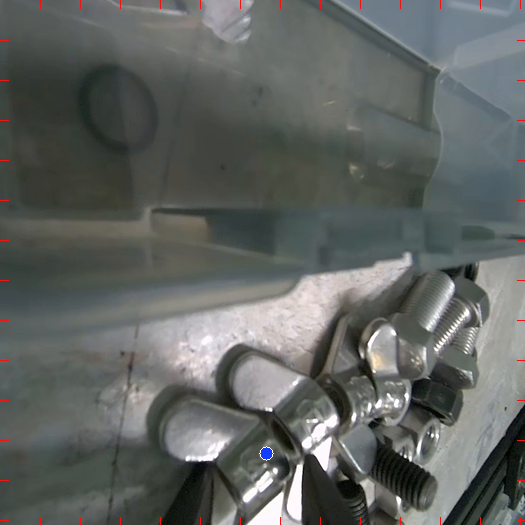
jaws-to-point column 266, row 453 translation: Right by 3 millimeters, up by 7 millimeters, forward by 0 millimeters.
